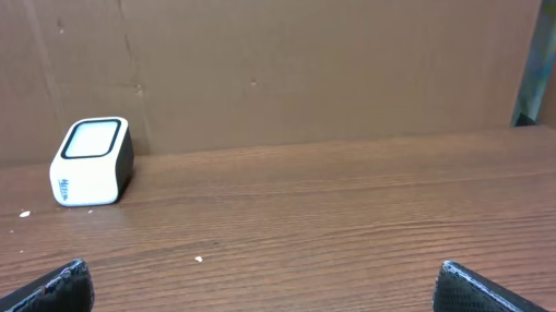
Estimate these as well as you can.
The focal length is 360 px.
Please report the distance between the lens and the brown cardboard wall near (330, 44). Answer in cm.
About 58 cm.
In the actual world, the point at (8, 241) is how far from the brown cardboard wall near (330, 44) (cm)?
roughly 53 cm
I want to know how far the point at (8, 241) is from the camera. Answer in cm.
The depth is 41 cm.
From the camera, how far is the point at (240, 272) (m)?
Approximately 0.36 m.
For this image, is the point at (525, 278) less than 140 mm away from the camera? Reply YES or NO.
NO
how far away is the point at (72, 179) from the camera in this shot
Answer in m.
Looks like 0.46 m.
